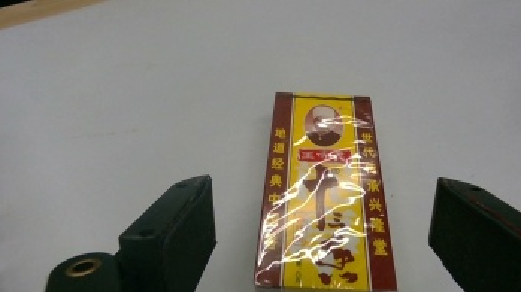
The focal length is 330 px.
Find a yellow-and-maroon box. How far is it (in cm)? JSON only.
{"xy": [324, 264], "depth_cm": 13.4}
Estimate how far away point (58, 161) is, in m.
0.193
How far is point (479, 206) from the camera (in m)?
0.078
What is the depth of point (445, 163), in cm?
19.8
